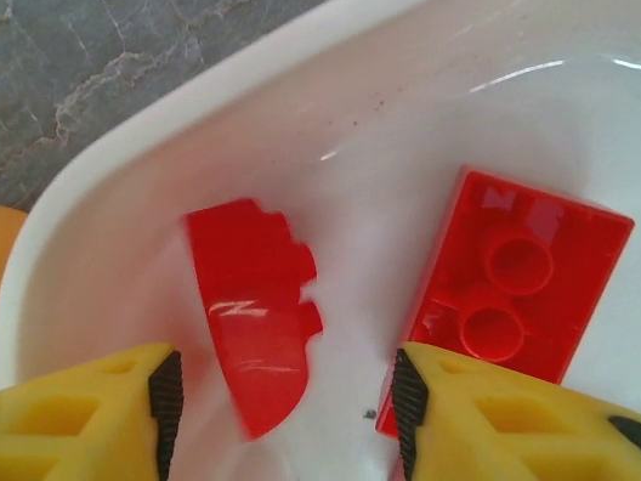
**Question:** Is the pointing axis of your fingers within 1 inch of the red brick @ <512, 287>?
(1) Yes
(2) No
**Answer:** 2

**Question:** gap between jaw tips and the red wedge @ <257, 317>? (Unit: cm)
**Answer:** 1.3 centimetres

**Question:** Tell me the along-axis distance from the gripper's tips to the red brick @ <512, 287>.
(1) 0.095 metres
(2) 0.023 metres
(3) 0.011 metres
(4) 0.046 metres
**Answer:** 3

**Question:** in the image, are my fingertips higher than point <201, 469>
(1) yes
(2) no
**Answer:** 1

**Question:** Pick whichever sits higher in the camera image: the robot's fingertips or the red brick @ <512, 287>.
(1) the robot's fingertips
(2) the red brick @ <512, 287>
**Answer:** 2

